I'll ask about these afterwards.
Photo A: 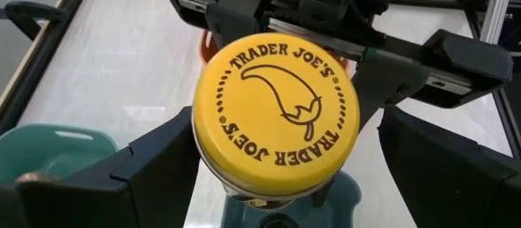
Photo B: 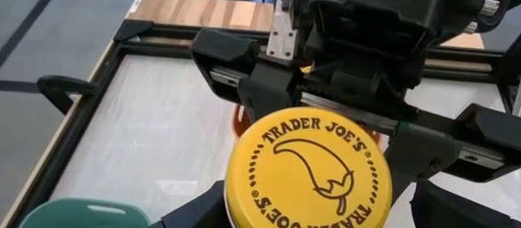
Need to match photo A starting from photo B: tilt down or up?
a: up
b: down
b: down
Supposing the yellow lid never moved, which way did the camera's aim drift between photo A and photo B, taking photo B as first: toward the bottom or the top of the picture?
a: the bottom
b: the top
a: the bottom
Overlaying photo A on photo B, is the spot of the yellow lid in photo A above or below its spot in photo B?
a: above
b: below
a: above
